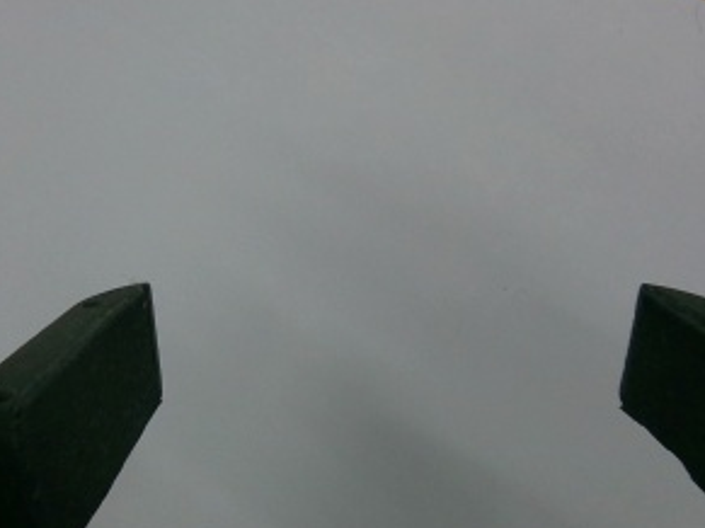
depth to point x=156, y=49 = 214 millimeters
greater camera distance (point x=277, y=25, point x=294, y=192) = point x=277, y=25
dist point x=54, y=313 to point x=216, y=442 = 60 millimeters
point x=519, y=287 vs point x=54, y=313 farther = point x=519, y=287
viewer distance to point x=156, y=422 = 135 millimeters
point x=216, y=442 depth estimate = 134 millimeters
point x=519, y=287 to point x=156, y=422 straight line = 118 millimeters
